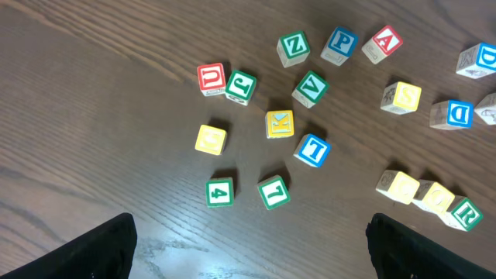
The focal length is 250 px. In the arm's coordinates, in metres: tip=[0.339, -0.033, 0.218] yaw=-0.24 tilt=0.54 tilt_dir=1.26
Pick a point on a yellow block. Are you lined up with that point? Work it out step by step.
Yellow block: pixel (211, 139)
Going straight down, the gripper lands at: (241, 181)
Error right in the picture ~ -0.036 m
Error up in the picture ~ 0.051 m
Picture right, in the arm's axes = (cos(yaw), sin(yaw)) = (cos(-0.24), sin(-0.24)) = (0.971, -0.238)
Picture up, in the arm's axes = (-sin(yaw), cos(yaw)) = (0.238, 0.971)
Move = error right * picture right + error up * picture up = -0.036 * (0.971, -0.238) + 0.051 * (0.238, 0.971) = (-0.023, 0.058) m
Target = tip + move = (0.339, -0.033) + (-0.023, 0.058) = (0.316, 0.025) m
Distance to move = sqrt((-0.023)**2 + 0.058**2) = 0.062 m
Lined up (within 0.02 m)? 0.062 >= 0.02, so no
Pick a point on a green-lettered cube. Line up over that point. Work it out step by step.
Green-lettered cube: pixel (219, 187)
Going straight down, the gripper lands at: (241, 181)
Error right in the picture ~ -0.026 m
Error up in the picture ~ -0.004 m
Picture right, in the arm's axes = (cos(yaw), sin(yaw)) = (cos(-0.24), sin(-0.24)) = (0.971, -0.238)
Picture up, in the arm's axes = (-sin(yaw), cos(yaw)) = (0.238, 0.971)
Move = error right * picture right + error up * picture up = -0.026 * (0.971, -0.238) + (-0.004) * (0.238, 0.971) = (-0.026, 0.002) m
Target = tip + move = (0.339, -0.033) + (-0.026, 0.002) = (0.313, -0.031) m
Distance to move = sqrt((-0.026)**2 + 0.002**2) = 0.026 m
Lined up to begin with (within 0.02 m)? 0.026 >= 0.02, so no
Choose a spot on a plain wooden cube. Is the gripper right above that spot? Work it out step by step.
Plain wooden cube: pixel (397, 186)
Going straight down, the gripper lands at: (241, 181)
Error right in the picture ~ 0.182 m
Error up in the picture ~ -0.003 m
Picture right, in the arm's axes = (cos(yaw), sin(yaw)) = (cos(-0.24), sin(-0.24)) = (0.971, -0.238)
Picture up, in the arm's axes = (-sin(yaw), cos(yaw)) = (0.238, 0.971)
Move = error right * picture right + error up * picture up = 0.182 * (0.971, -0.238) + (-0.003) * (0.238, 0.971) = (0.176, -0.046) m
Target = tip + move = (0.339, -0.033) + (0.176, -0.046) = (0.515, -0.079) m
Distance to move = sqrt(0.176**2 + (-0.046)**2) = 0.182 m
Lined up (within 0.02 m)? 0.182 >= 0.02, so no
